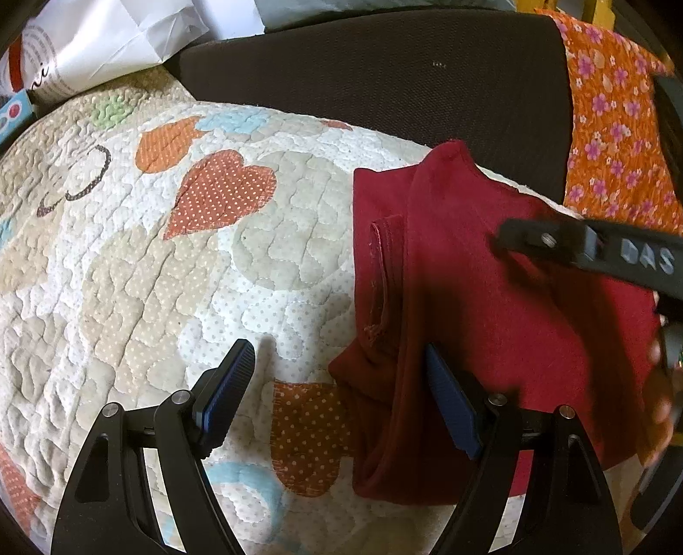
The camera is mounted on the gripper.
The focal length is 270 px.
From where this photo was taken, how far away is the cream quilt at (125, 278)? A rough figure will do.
Along the camera's viewing axis, the cream quilt at (125, 278) is 13cm out.
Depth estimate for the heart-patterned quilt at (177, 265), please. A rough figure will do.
In this image, the depth of the heart-patterned quilt at (177, 265) is roughly 15cm.
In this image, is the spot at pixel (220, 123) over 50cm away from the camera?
No.
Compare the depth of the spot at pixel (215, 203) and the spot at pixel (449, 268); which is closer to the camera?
Depth-wise, of the spot at pixel (215, 203) and the spot at pixel (449, 268), the nearer is the spot at pixel (449, 268).
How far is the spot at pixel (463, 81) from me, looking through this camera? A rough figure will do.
The picture puts the spot at pixel (463, 81) at a depth of 23cm.
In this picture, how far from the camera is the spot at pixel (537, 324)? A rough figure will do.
Along the camera's viewing axis, the spot at pixel (537, 324) is 11cm out.
